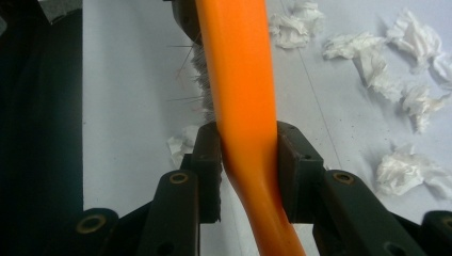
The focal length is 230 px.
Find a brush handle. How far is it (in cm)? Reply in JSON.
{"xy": [232, 18], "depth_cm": 7.8}
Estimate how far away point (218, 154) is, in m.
0.08
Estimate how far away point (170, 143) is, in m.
0.18
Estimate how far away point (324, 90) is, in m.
0.21
